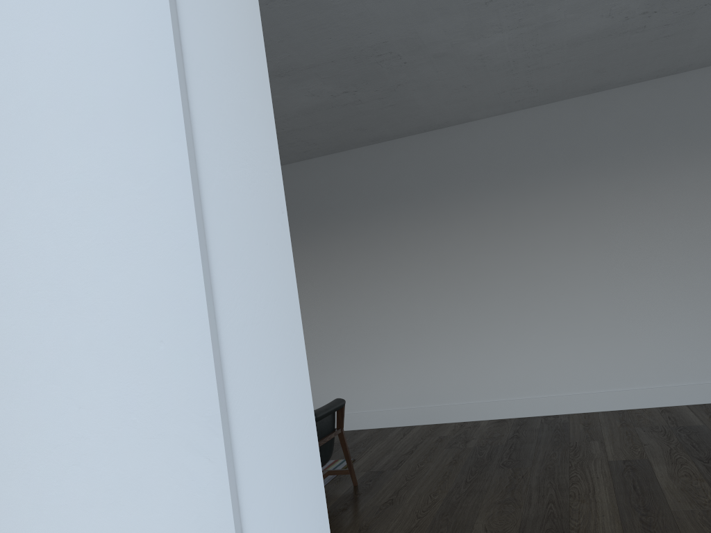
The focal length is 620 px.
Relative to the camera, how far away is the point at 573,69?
5535mm

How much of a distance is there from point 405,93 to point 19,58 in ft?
13.9

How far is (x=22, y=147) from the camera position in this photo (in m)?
1.63

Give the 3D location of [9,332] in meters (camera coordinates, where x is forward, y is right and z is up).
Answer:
(1.63, -0.92, -0.17)

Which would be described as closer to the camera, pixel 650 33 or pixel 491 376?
pixel 650 33

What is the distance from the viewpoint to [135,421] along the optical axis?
150 cm

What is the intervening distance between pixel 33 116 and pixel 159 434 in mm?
895

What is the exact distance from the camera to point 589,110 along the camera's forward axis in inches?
250

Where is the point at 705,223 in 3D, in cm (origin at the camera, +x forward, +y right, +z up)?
(597, 340, 42)

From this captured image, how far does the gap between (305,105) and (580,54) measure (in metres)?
2.38

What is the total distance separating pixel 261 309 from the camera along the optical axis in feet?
3.90

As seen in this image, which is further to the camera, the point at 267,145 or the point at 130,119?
the point at 130,119

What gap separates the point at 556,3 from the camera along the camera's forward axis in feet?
13.7

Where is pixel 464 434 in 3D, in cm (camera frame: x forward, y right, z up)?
(607, 107, -166)

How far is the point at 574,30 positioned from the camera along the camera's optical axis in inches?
184

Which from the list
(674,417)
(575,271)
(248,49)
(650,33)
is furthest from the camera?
(575,271)

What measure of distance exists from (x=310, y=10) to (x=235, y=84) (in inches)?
111

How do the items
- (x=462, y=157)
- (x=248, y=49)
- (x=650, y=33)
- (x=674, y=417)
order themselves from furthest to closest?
(x=462, y=157) > (x=674, y=417) > (x=650, y=33) > (x=248, y=49)

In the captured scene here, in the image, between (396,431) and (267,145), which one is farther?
(396,431)

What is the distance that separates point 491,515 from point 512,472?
88cm

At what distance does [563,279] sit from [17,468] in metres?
5.68

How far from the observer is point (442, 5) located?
396 cm

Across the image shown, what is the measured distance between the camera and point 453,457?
5.29m
